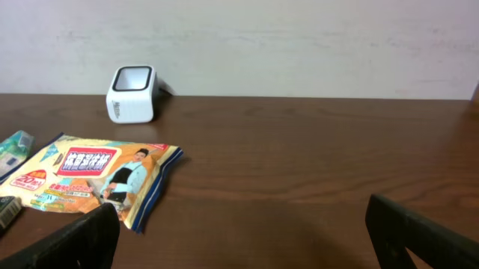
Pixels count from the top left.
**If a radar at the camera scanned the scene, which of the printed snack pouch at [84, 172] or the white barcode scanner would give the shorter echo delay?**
The printed snack pouch

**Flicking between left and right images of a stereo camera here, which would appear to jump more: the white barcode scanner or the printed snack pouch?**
The printed snack pouch

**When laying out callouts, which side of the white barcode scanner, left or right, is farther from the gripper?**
Left

